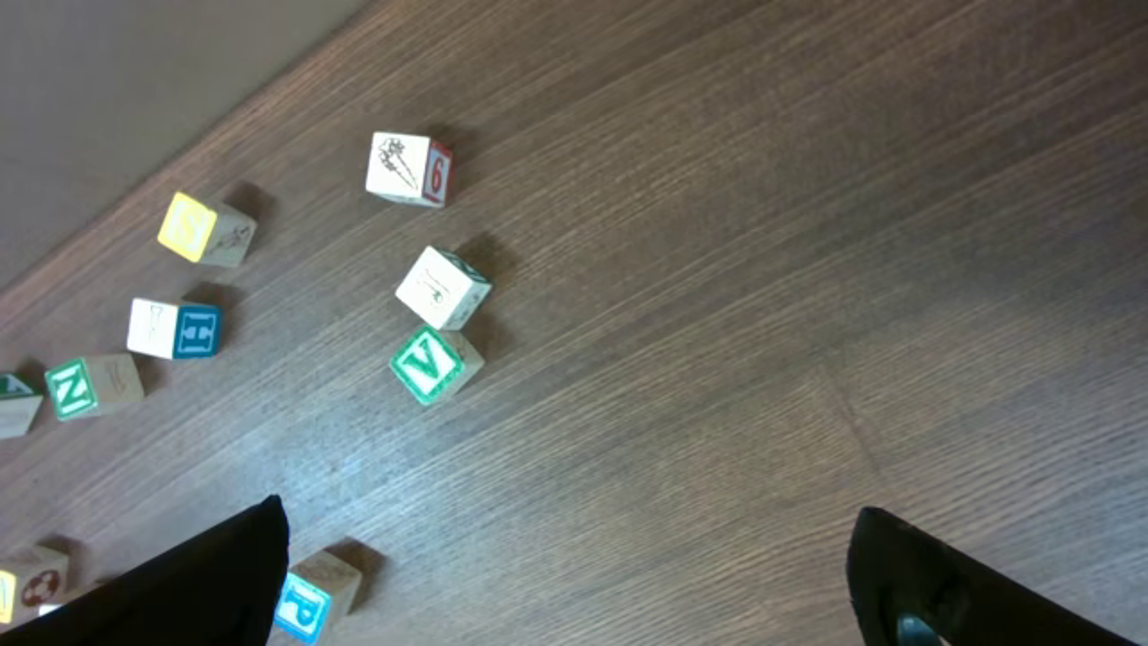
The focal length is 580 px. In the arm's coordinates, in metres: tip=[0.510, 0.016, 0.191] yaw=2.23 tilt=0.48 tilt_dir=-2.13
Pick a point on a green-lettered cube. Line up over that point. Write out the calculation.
Green-lettered cube: pixel (436, 361)
Going straight down, the gripper lands at: (642, 400)
Offset right in the picture ≈ -0.096 m
Offset up in the picture ≈ 0.020 m
Picture right, in the arm's axes = (cos(yaw), sin(yaw)) = (cos(2.23), sin(2.23)) = (-0.612, 0.790)
Picture up, in the arm's axes = (-sin(yaw), cos(yaw)) = (-0.790, -0.612)
Move = offset right · picture right + offset up · picture up = -0.096 · (-0.612, 0.790) + 0.020 · (-0.790, -0.612) = (0.043, -0.088) m
Goal = tip + move = (0.510, 0.016) + (0.043, -0.088) = (0.553, -0.072) m
Length of the move = √(0.043² + (-0.088)²) = 0.098 m
Lined up before moving (within 0.02 m)? 0.098 ≥ 0.02, so no
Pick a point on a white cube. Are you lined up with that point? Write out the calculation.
White cube: pixel (443, 289)
Going straight down, the gripper lands at: (642, 400)
Offset right in the picture ≈ -0.092 m
Offset up in the picture ≈ 0.054 m
Picture right, in the arm's axes = (cos(yaw), sin(yaw)) = (cos(2.23), sin(2.23)) = (-0.612, 0.790)
Picture up, in the arm's axes = (-sin(yaw), cos(yaw)) = (-0.790, -0.612)
Move = offset right · picture right + offset up · picture up = -0.092 · (-0.612, 0.790) + 0.054 · (-0.790, -0.612) = (0.014, -0.106) m
Goal = tip + move = (0.510, 0.016) + (0.014, -0.106) = (0.524, -0.090) m
Length of the move = √(0.014² + (-0.106)²) = 0.107 m
Lined up (within 0.02 m)? 0.107 ≥ 0.02, so no
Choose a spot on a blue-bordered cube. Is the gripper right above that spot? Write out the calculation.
Blue-bordered cube: pixel (173, 329)
Going straight down, the gripper lands at: (642, 400)
Offset right in the picture ≈ -0.247 m
Offset up in the picture ≈ 0.035 m
Picture right, in the arm's axes = (cos(yaw), sin(yaw)) = (cos(2.23), sin(2.23)) = (-0.612, 0.790)
Picture up, in the arm's axes = (-sin(yaw), cos(yaw)) = (-0.790, -0.612)
Move = offset right · picture right + offset up · picture up = -0.247 · (-0.612, 0.790) + 0.035 · (-0.790, -0.612) = (0.124, -0.217) m
Goal = tip + move = (0.510, 0.016) + (0.124, -0.217) = (0.634, -0.201) m
Length of the move = √(0.124² + (-0.217)²) = 0.250 m
Lined up (within 0.02 m)? 0.250 ≥ 0.02, so no
